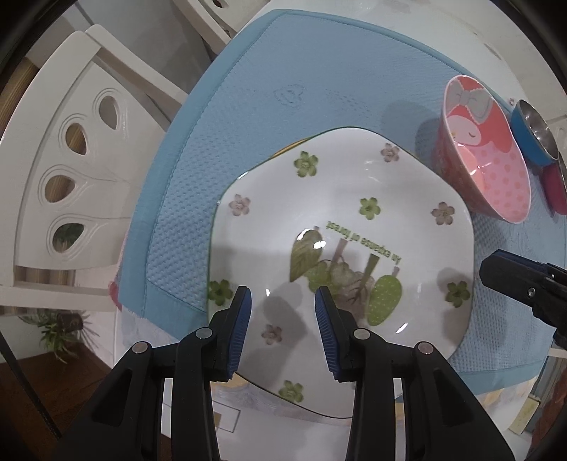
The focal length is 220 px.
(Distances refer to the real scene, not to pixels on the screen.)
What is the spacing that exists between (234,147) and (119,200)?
0.535ft

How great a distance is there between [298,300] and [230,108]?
0.169m

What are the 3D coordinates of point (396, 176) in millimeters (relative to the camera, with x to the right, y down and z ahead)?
(69, -36, 114)

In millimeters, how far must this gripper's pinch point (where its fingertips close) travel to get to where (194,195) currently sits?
100

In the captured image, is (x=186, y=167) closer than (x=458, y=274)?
No

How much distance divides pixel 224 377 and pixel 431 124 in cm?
25.2

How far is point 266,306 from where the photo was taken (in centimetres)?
11.4

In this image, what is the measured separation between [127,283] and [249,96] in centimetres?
20.1

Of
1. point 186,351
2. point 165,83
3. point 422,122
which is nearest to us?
point 186,351

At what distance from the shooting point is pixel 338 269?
4.85 inches

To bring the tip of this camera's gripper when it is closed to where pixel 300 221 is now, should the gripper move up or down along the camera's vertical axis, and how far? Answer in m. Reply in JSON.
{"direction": "up", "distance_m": 0.043}

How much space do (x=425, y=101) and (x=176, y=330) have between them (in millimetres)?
323

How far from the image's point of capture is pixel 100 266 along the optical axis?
0.658 ft

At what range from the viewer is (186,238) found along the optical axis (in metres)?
0.156

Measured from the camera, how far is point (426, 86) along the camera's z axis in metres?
0.165

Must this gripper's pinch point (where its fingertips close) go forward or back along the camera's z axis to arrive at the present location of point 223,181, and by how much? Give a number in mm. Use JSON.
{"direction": "forward", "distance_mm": 31}

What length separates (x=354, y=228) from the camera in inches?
4.88

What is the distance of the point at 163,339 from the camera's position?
15.1 centimetres

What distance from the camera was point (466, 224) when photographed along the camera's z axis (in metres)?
0.108

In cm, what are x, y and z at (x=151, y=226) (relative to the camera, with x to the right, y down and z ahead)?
(-10.8, -0.8, 15.9)

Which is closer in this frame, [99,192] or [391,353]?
[391,353]

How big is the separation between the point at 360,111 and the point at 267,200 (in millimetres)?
130

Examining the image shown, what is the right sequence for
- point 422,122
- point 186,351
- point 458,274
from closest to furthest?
point 186,351
point 458,274
point 422,122

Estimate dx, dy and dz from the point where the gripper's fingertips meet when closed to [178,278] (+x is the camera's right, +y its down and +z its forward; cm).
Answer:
(-7.8, -0.2, 2.2)

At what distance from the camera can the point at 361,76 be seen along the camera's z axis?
0.168m

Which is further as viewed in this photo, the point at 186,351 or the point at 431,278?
the point at 431,278

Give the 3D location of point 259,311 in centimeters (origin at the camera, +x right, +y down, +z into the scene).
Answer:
(-1.2, 4.1, 11.3)
